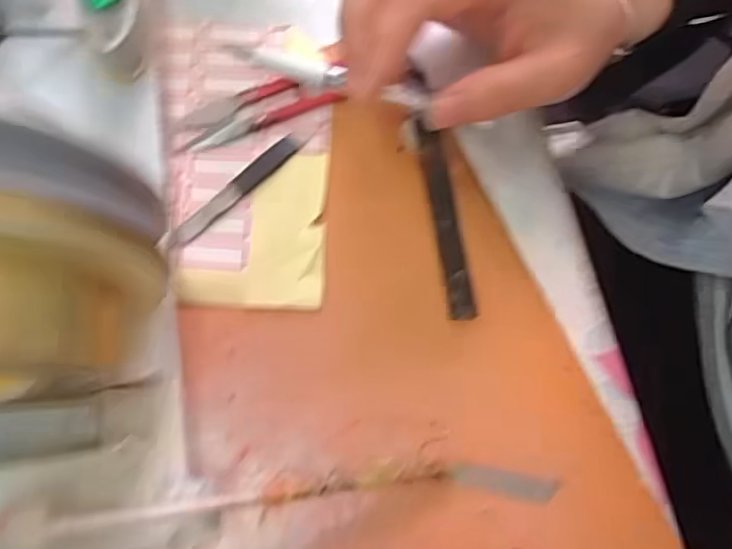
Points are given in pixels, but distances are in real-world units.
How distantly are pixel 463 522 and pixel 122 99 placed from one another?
9.85 inches

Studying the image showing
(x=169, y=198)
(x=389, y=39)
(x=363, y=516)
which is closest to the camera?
(x=389, y=39)

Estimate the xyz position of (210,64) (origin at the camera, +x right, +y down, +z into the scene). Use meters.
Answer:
(-0.080, -0.107, 0.302)

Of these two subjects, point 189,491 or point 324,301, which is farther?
point 324,301

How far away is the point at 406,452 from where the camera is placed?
0.264 meters

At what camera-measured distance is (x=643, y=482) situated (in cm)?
27.3

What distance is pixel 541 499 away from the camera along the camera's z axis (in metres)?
0.267

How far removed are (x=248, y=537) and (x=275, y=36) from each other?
238 millimetres

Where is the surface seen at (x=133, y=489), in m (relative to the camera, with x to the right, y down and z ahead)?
(-0.088, 0.081, 0.227)

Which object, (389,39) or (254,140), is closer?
(389,39)

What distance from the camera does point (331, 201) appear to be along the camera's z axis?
0.287 meters

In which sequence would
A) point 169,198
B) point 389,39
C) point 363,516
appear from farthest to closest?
point 169,198 > point 363,516 > point 389,39

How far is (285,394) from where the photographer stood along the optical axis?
26.9 centimetres

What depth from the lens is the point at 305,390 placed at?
270mm

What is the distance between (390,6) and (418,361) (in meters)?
0.146

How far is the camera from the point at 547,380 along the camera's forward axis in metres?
0.281

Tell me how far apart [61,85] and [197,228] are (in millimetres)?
101

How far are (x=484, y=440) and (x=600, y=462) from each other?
47 mm

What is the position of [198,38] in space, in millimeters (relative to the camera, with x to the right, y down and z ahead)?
(-88, -123, 307)

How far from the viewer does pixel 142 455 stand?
23.6 centimetres

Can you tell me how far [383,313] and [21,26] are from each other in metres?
0.230

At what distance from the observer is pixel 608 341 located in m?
0.289

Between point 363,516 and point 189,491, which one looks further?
point 363,516
